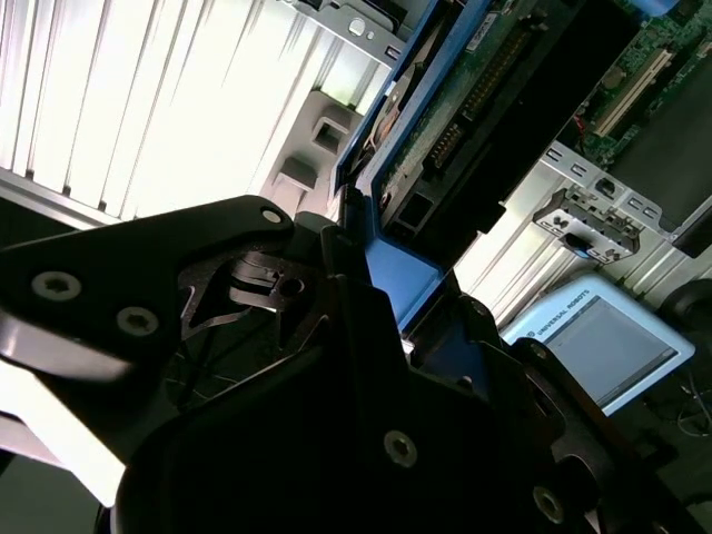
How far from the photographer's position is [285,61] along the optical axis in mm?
424

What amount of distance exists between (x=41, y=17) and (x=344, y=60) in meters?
0.283

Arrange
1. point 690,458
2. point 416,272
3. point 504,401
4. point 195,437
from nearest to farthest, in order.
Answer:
point 195,437 → point 504,401 → point 416,272 → point 690,458

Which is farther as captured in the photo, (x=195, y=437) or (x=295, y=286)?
(x=295, y=286)

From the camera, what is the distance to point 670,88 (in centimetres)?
41.7

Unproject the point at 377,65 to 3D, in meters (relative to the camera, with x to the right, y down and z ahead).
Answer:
(0.022, -0.194, 0.425)

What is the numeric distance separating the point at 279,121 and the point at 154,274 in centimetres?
40.6

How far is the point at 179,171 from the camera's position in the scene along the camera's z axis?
48.0cm

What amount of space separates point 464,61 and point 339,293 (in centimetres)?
9.1

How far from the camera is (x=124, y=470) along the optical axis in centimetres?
6.0

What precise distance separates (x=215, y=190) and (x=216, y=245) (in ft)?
1.400

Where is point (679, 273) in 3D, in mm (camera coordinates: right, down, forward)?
(407, 11, 546)

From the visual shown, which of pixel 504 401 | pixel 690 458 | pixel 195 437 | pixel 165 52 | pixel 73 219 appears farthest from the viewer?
pixel 690 458

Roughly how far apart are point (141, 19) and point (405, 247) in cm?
41.0

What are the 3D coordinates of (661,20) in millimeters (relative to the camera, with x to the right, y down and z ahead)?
(273, -218, 388)

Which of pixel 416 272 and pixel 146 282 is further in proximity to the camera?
pixel 416 272

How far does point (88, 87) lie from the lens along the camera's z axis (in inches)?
17.15

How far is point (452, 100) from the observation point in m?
0.133

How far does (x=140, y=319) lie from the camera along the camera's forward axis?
0.070m

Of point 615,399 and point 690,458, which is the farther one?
point 690,458

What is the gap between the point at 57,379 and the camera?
0.214 feet

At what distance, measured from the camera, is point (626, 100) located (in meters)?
0.416

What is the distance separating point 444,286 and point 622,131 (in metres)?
0.405
